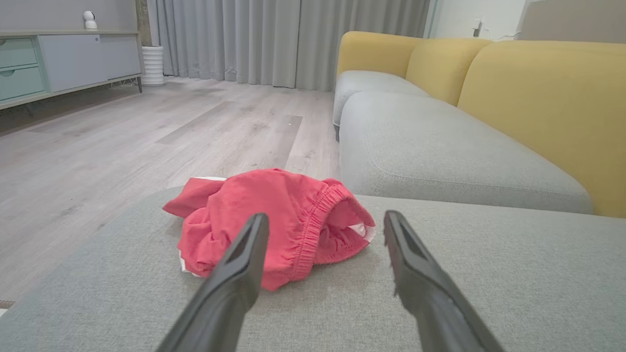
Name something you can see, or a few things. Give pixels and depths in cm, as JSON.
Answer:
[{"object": "low cabinet", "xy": [13, 67], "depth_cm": 156.4}]

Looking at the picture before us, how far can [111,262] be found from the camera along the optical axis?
0.30 m

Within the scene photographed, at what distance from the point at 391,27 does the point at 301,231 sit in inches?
146.56

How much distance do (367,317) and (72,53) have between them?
8.069 ft

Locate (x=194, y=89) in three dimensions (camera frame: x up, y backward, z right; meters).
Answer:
(0.883, -3.115, -1.200)

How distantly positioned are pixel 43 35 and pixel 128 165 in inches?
41.98

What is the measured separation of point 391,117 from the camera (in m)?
1.04

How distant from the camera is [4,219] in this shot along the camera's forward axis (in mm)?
935

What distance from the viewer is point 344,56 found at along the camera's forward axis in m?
2.82

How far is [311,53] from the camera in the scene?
357.7cm

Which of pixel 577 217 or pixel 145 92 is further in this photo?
pixel 145 92

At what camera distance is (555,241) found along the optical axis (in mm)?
368

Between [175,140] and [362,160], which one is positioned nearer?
[362,160]

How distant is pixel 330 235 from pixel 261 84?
3662mm

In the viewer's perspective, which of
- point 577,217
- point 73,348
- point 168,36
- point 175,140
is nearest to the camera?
point 73,348

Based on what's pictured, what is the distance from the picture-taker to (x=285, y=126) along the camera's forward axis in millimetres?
2149

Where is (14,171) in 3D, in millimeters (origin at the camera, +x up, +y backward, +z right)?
(22, -1227, -1242)

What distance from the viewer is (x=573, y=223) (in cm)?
42.8
